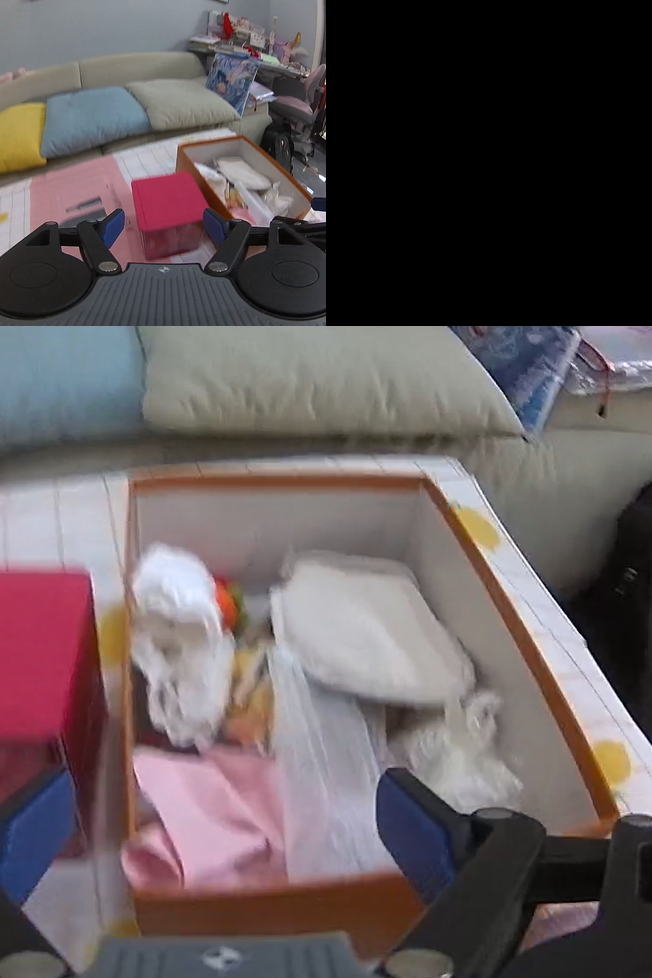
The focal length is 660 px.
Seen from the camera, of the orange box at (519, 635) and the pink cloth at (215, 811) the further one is the orange box.
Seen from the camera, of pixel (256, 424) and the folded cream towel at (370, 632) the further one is pixel (256, 424).
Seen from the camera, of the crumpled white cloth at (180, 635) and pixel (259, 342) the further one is pixel (259, 342).
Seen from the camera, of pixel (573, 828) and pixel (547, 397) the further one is pixel (547, 397).
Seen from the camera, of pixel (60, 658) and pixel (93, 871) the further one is pixel (93, 871).
